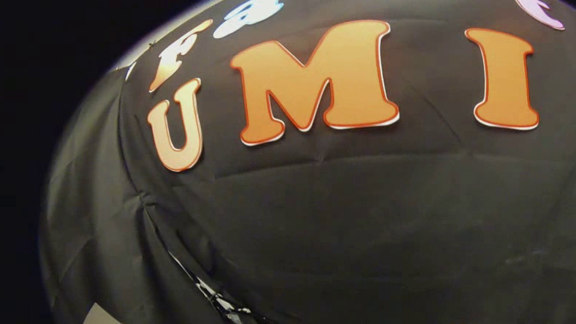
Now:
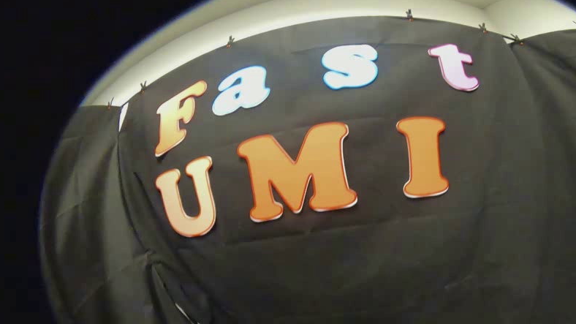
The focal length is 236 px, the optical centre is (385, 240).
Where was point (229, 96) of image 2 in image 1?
[235, 20]
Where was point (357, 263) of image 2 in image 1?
[390, 212]
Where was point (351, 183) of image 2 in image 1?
[392, 92]
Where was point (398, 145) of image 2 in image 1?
[467, 55]
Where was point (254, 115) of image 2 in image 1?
[258, 28]
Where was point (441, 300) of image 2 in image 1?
[497, 277]
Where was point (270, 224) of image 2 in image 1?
[268, 149]
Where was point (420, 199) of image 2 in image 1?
[498, 130]
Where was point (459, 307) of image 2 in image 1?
[515, 289]
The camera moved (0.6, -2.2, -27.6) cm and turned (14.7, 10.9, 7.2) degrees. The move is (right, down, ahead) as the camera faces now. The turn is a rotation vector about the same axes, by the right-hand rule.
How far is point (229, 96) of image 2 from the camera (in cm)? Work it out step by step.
Same point in image 1: (235, 20)
Lens distortion: too large to triangulate
Depth ≈ 52.6 cm
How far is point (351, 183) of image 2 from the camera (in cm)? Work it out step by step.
Same point in image 1: (392, 92)
Lens distortion: too large to triangulate
Depth ≈ 73.4 cm
